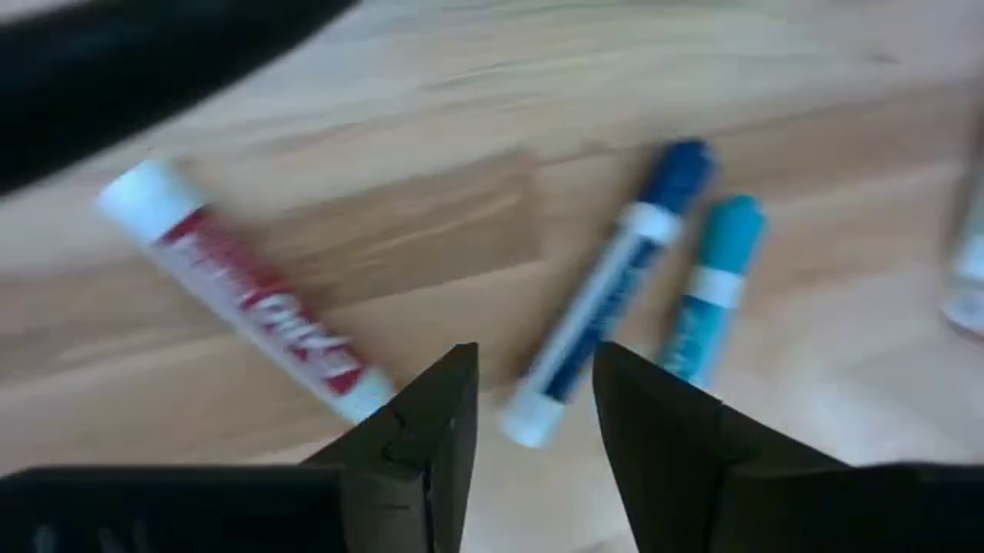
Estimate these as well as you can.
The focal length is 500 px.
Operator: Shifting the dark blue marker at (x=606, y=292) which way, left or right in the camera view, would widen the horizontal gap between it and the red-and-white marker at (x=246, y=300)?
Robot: right
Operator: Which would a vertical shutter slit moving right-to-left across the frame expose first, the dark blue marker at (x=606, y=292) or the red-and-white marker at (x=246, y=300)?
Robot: the dark blue marker
